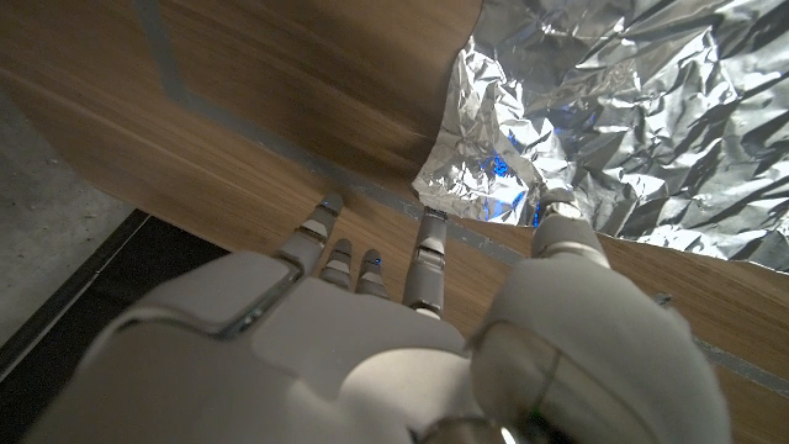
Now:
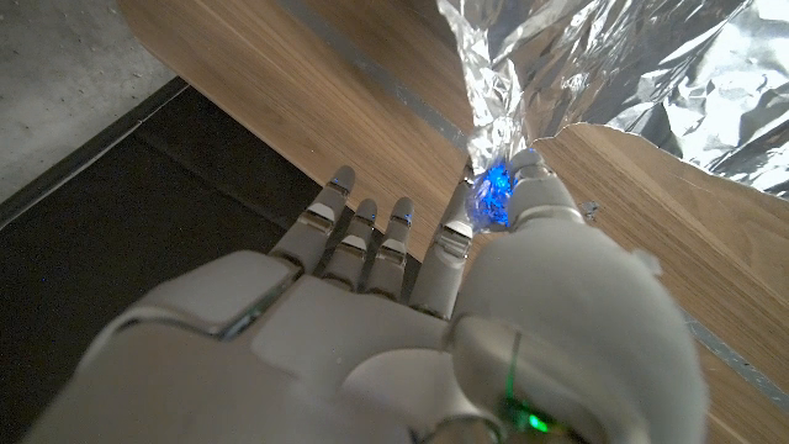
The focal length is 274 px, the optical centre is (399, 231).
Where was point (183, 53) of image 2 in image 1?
[140, 190]
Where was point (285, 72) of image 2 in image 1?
[264, 199]
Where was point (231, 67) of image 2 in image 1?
[198, 198]
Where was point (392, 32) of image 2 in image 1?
[394, 157]
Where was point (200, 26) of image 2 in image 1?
[156, 166]
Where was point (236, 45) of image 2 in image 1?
[201, 179]
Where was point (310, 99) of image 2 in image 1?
[297, 220]
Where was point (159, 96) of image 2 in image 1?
[119, 235]
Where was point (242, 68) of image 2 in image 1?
[212, 199]
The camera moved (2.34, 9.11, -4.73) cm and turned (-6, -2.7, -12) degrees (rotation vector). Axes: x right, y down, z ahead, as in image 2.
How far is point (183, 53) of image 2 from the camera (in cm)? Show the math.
In image 1: (140, 190)
Lens distortion: small, but non-square pixels can throw off triangulation
Depth ≈ 40.9 cm
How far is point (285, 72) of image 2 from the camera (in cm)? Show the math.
In image 1: (264, 199)
Lens distortion: small, but non-square pixels can throw off triangulation
Depth ≈ 33.3 cm
